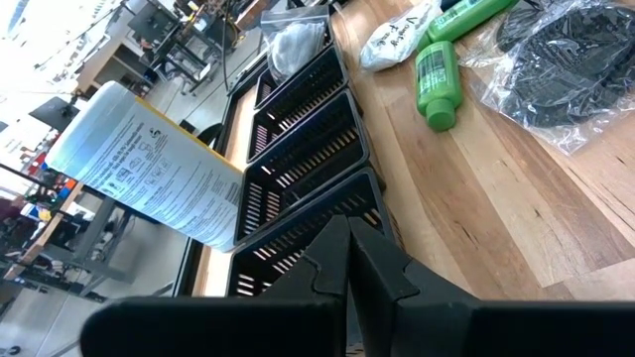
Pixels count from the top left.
Need to align with the green bottle seen at (440, 94): what's my horizontal and vertical correction? [centimeters] Roughly is fine. Positive means right and up.
+9, +3
Camera distance of the green bottle seen at (440, 94)? [centimeters] Roughly is fine.
27
